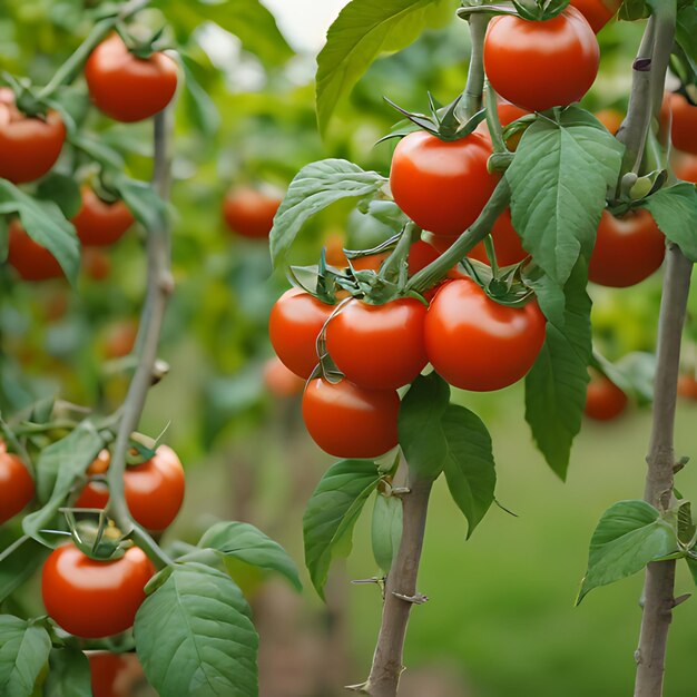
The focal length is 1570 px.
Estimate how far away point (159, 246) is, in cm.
125.4
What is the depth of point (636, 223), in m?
0.874
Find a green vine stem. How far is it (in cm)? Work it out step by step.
Location: (147, 345)
Edges: (127, 532), (170, 111)
Apparent span = √((170 - 127)² + (532 - 111)²) = 423 px
Real span ≈ 31.7 cm
Distance from the camera = focal length · real span / apparent span = 1570 · 31.7 / 423 = 117.7 cm
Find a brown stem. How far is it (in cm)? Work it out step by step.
Location: (399, 591)
Edges: (381, 696), (421, 480)
Apparent span = √((421 - 381)² + (696 - 480)²) = 220 px
Real span ≈ 12.2 cm
Distance from the camera = focal length · real span / apparent span = 1570 · 12.2 / 220 = 87.1 cm
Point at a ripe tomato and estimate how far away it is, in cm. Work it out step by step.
Location: (481, 337)
Edges: (426, 318), (536, 356)
Apparent span = √((536 - 426)² + (356 - 318)²) = 116 px
Real span ≈ 6.1 cm
Distance from the camera = focal length · real span / apparent span = 1570 · 6.1 / 116 = 82.6 cm
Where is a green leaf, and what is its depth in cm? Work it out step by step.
Location: (561, 378)
Edges: (550, 467), (581, 259)
Apparent span = √((581 - 550)² + (467 - 259)²) = 210 px
Real span ≈ 12.3 cm
Distance from the camera = focal length · real span / apparent span = 1570 · 12.3 / 210 = 92.0 cm
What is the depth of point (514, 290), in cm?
83.9
